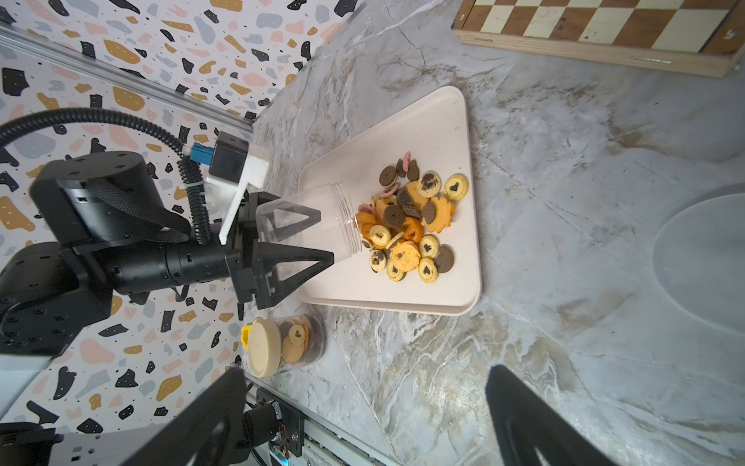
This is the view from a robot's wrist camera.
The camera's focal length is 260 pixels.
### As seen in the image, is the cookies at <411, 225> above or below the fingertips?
Above.

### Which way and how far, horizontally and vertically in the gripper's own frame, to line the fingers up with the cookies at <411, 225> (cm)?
5.6cm to the right and 5.8cm down.

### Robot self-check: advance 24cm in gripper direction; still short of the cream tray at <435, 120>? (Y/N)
Y.

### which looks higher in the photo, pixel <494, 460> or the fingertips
The fingertips.

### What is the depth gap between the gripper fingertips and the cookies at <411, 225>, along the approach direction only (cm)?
24.6cm.

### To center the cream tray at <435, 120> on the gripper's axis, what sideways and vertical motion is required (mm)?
88mm to the right and 55mm up.

